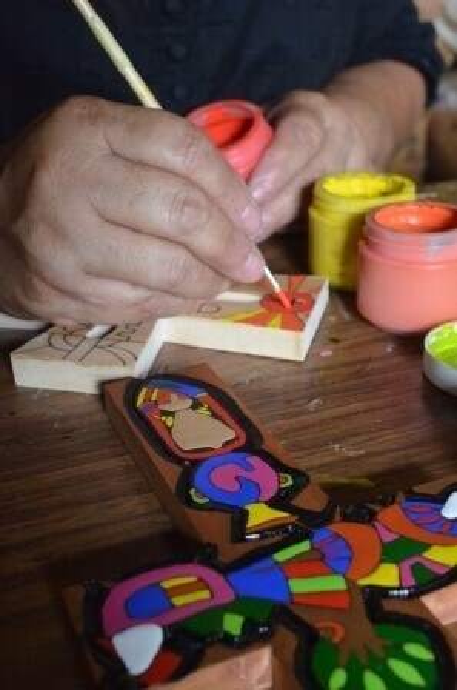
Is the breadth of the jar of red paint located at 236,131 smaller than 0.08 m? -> yep
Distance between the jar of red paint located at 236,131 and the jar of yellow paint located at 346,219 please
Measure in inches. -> 3.5 in
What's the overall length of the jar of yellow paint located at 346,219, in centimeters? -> 4.9 cm
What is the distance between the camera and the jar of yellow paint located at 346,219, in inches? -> 22.2 in
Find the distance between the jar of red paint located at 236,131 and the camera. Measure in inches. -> 24.6 in
